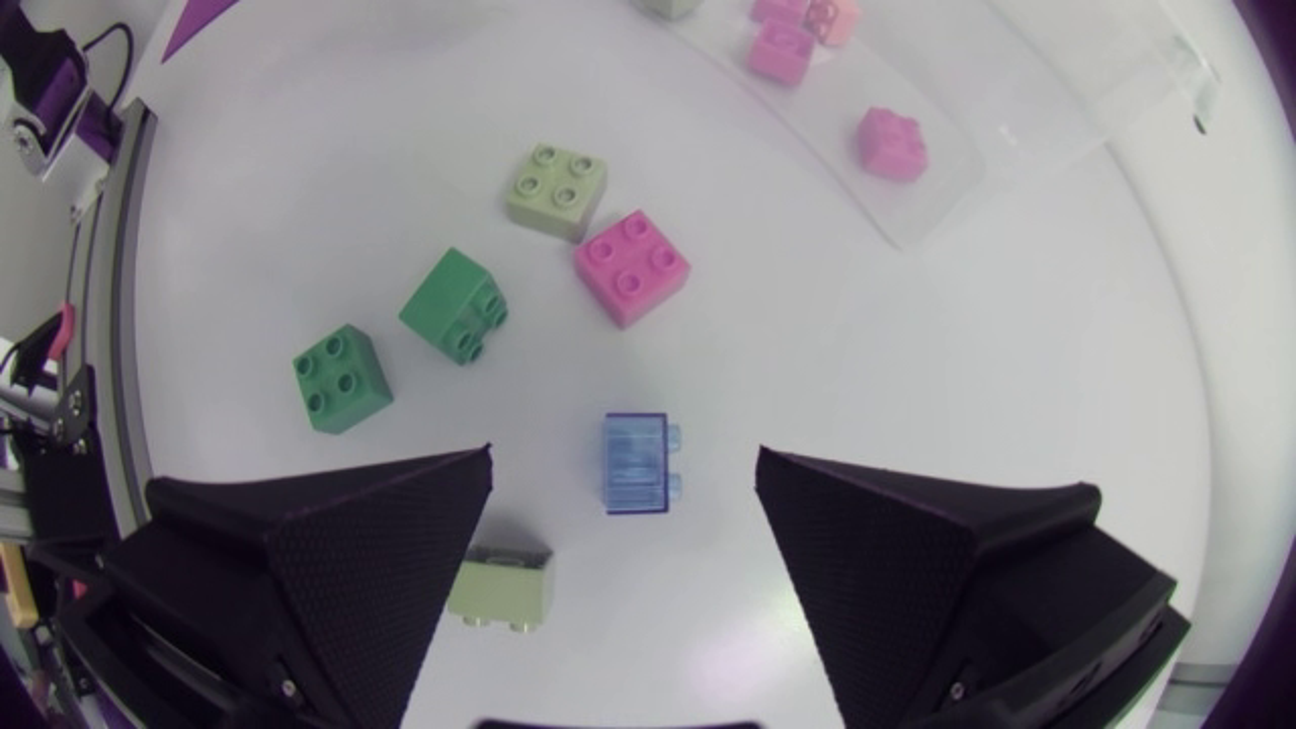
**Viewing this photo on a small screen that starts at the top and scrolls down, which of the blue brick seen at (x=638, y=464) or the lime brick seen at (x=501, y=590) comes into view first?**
the blue brick

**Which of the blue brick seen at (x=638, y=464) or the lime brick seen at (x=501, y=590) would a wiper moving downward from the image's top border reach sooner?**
the blue brick

